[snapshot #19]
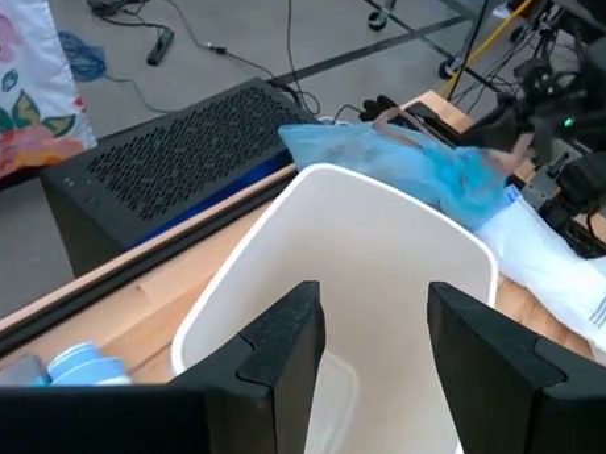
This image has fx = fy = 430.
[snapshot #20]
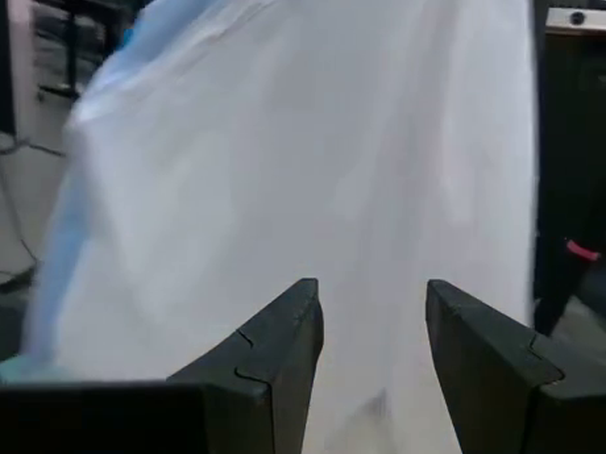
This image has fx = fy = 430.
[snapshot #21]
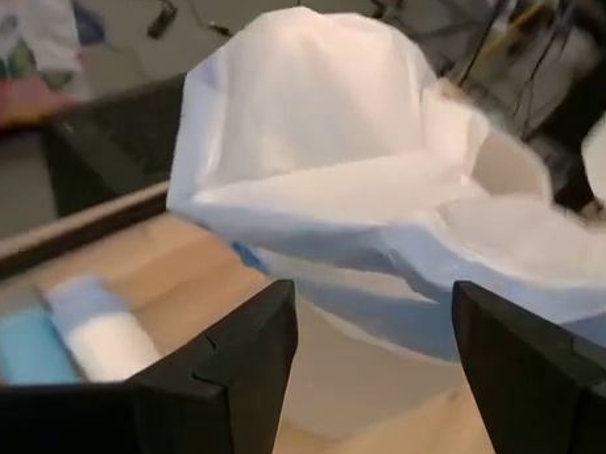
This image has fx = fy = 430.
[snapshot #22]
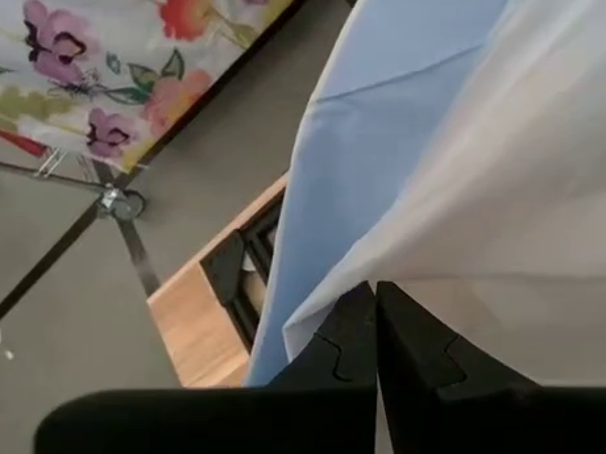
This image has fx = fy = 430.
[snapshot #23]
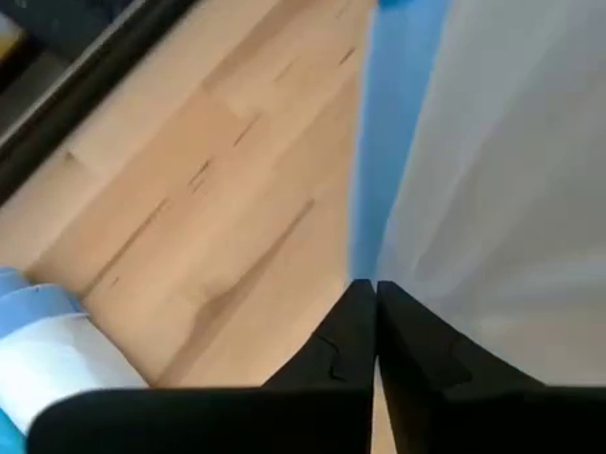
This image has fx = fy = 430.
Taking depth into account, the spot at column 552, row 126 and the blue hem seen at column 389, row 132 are 4.2 inches apart.
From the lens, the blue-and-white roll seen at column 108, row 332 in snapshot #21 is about 15.9 inches away.
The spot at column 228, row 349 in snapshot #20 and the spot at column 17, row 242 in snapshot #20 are 93.1 inches apart.
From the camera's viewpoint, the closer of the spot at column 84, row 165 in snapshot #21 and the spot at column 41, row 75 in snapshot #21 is the spot at column 84, row 165 in snapshot #21.
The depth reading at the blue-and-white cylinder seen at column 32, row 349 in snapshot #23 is 10.3 inches.
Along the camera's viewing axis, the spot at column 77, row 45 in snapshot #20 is 132.4 inches out.
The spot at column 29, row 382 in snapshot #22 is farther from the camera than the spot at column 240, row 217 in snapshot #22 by 53.3 inches.
